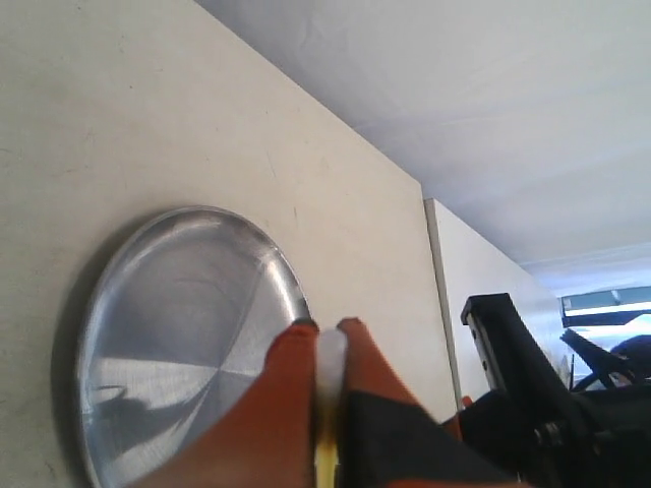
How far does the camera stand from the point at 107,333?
32.1 cm

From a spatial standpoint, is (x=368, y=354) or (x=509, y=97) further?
(x=509, y=97)

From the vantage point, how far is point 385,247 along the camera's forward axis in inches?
29.67

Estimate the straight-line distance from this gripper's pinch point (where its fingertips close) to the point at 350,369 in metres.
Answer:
0.029

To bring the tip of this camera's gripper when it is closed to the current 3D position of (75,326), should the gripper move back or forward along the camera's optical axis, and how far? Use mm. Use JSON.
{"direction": "forward", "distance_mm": 189}

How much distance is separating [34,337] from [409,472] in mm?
286

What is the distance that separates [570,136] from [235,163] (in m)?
0.708

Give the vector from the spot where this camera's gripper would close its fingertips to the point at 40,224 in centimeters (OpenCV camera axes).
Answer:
(-17.3, -3.0, 18.5)

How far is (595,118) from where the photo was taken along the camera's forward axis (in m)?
0.884

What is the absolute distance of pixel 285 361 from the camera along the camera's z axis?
0.093 m

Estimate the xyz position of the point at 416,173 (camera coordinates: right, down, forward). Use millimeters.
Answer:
(188, -99, 1025)

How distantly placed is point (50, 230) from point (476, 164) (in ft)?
2.781

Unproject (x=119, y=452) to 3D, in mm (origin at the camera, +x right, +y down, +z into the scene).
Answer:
(-125, 141, 309)

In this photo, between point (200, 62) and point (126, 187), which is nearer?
point (126, 187)

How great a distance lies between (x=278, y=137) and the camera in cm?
56.8

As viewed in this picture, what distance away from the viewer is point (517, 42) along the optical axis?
0.723 m

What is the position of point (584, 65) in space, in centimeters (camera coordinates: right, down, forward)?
(39.4, -23.7, 76.8)

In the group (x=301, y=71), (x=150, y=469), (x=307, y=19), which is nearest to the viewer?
(x=150, y=469)

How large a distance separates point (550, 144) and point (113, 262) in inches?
33.87

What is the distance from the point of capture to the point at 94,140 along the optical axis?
0.353 m

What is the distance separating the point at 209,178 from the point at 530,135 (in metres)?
0.692

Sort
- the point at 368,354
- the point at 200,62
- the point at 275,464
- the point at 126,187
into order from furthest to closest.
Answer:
1. the point at 200,62
2. the point at 126,187
3. the point at 368,354
4. the point at 275,464

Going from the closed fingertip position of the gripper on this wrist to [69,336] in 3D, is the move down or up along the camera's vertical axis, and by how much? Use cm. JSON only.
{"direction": "down", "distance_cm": 3.7}

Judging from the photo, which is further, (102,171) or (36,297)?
(102,171)

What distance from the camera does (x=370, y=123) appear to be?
88.0 centimetres

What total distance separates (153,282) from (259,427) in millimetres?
312

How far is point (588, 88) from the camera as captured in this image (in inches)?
32.12
